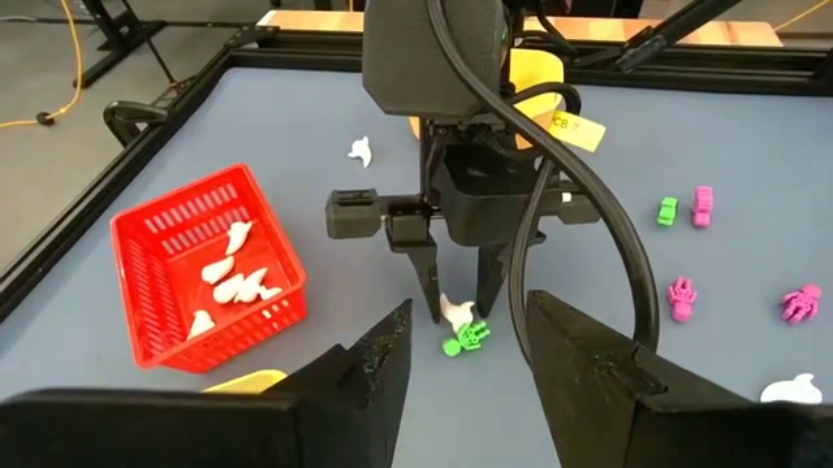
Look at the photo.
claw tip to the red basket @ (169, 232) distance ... 33.6 cm.
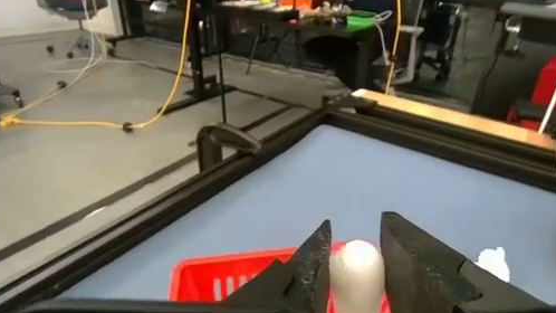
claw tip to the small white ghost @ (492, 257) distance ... 21.7 cm.
